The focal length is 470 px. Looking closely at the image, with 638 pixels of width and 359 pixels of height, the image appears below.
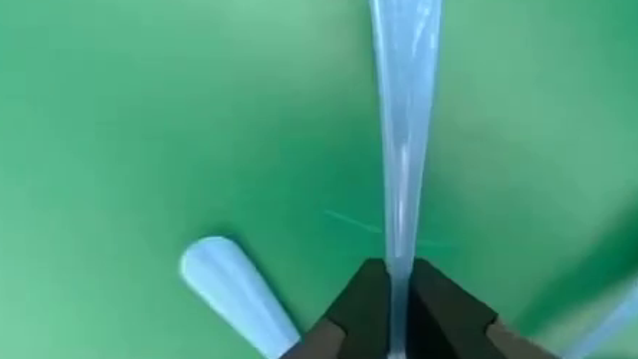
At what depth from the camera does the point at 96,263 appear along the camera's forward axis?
128 mm

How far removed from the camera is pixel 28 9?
0.399 feet

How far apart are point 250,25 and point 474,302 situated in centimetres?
8.4

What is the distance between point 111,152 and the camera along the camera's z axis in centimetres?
12.4

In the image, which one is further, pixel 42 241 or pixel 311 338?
pixel 42 241

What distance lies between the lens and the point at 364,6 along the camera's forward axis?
116mm

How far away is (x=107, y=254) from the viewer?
0.420 feet

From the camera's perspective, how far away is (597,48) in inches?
4.43

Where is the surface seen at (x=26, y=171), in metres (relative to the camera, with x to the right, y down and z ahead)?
(-0.077, -0.002, 0.127)

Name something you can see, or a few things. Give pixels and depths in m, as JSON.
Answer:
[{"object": "light blue handle", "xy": [401, 105], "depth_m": 0.117}, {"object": "green table mat", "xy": [59, 105], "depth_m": 0.124}]

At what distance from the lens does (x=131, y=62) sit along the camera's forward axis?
4.78 inches

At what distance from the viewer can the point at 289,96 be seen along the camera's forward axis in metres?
0.119

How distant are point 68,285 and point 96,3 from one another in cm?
7.4

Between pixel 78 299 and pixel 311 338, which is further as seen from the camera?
pixel 78 299

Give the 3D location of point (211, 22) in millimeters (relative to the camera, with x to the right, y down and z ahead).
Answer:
(-26, -39, 119)

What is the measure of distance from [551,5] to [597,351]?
0.094m

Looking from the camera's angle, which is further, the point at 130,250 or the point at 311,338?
the point at 130,250

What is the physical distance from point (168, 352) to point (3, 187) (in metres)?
0.062
